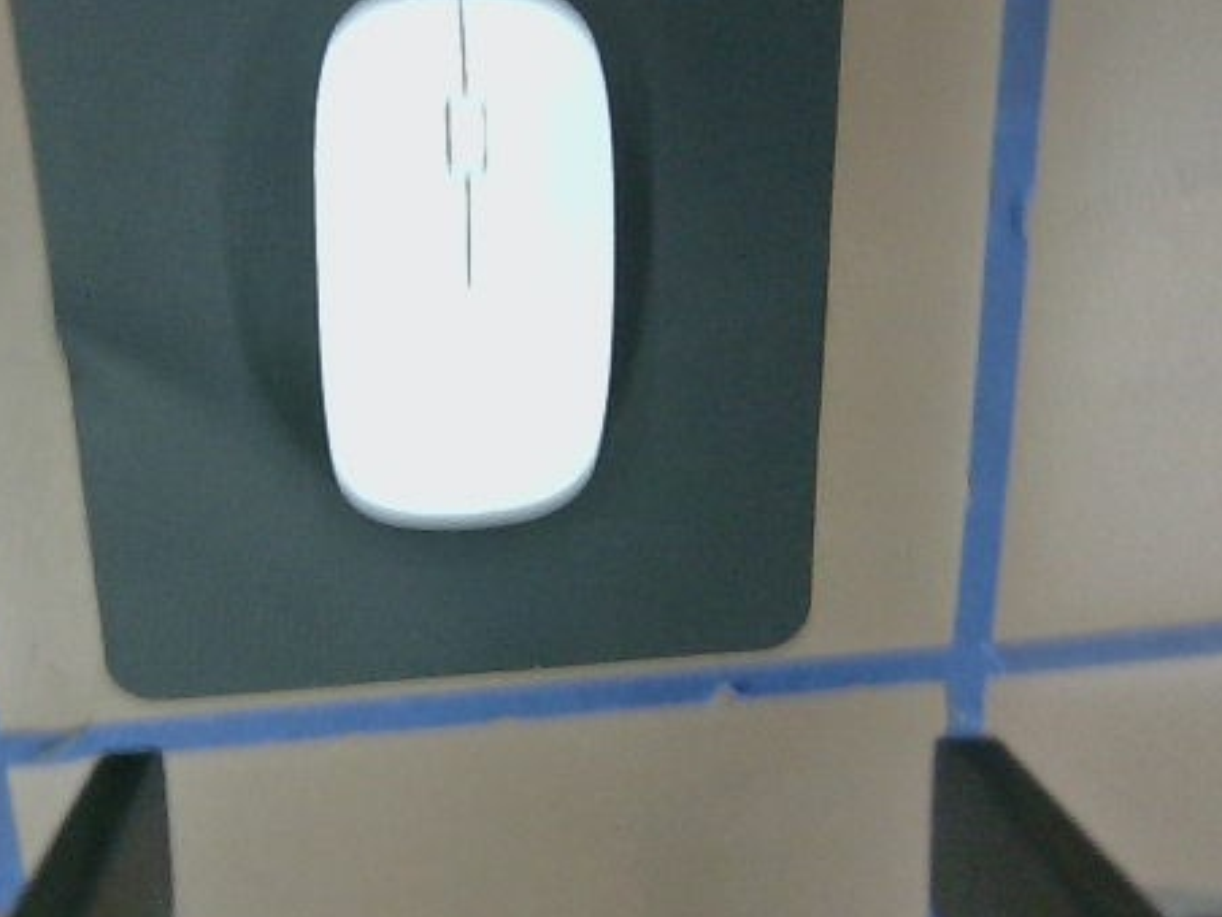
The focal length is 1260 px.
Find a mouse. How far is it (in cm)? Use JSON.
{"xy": [463, 204], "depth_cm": 24.0}
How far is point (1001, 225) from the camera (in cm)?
27.5
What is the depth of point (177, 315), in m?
0.264
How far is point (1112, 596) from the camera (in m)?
0.307
